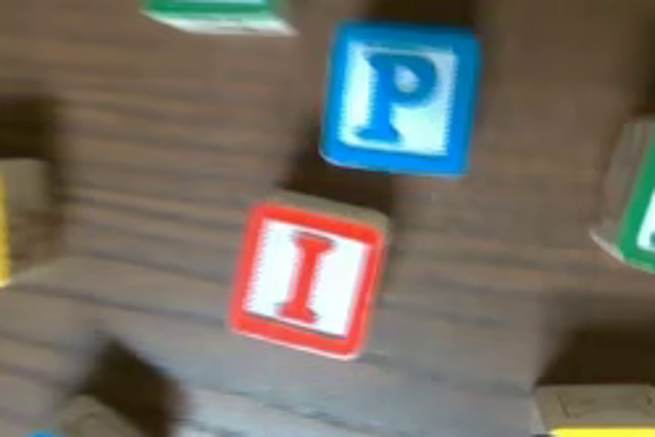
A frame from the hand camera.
* **width of the blue-framed block near (406, 64) in scene:** 0.032 metres
* **the blue-framed block near (406, 64) camera depth:** 0.181 metres
